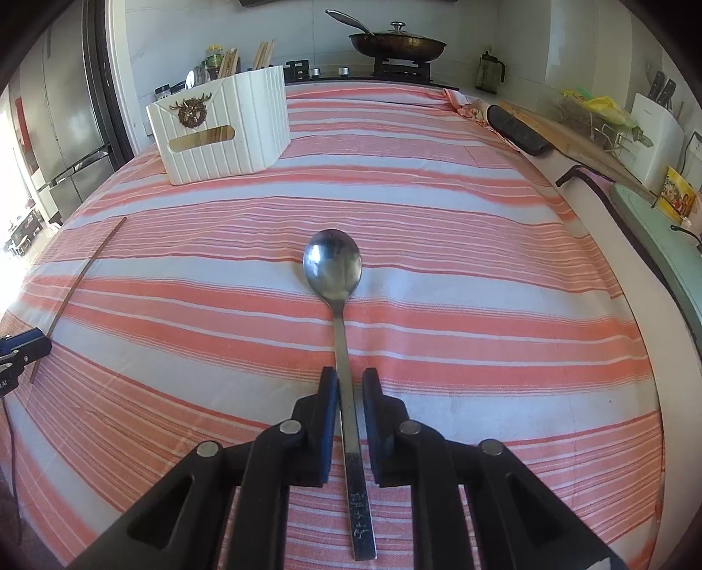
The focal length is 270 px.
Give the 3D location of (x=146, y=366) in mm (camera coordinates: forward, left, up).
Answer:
(132, 125, -40)

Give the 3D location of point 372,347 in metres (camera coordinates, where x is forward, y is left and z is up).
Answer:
(0.142, -0.014, -0.024)

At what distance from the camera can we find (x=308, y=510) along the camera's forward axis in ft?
0.298

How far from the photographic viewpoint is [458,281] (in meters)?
0.169

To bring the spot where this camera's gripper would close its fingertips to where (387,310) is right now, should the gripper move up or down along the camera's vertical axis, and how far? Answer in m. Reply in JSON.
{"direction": "up", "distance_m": 0.032}

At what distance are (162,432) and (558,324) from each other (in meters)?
0.253

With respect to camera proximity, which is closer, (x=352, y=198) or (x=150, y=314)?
(x=150, y=314)

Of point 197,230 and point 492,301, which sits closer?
point 492,301

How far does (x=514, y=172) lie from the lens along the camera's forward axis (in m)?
0.267

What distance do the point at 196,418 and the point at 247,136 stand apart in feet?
0.908

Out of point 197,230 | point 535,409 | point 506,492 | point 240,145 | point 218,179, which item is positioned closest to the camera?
point 506,492

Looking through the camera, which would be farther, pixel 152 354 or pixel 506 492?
pixel 152 354

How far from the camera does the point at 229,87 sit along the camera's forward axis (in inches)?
7.50

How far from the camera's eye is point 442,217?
212 millimetres

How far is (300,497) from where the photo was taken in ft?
0.310

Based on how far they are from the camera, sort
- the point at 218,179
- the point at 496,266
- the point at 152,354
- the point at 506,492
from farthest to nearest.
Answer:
1. the point at 218,179
2. the point at 496,266
3. the point at 152,354
4. the point at 506,492

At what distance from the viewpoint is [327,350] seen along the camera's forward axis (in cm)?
14.2

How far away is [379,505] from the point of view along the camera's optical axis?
0.092 m

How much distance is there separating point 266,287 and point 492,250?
0.559 feet

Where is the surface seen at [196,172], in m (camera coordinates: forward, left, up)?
(0.274, 0.190, 0.165)

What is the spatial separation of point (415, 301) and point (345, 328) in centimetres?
4.6

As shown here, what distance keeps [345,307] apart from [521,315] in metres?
0.116

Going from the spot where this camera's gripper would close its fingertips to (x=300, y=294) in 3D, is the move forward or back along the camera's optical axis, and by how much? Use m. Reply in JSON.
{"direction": "forward", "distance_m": 0.036}

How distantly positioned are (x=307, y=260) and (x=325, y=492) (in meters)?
0.130

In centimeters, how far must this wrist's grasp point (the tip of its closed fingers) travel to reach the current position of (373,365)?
1.5

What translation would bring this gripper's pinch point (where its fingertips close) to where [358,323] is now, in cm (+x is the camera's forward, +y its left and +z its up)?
(2.2, -0.6, 2.5)

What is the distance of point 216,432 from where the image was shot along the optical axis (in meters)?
0.112
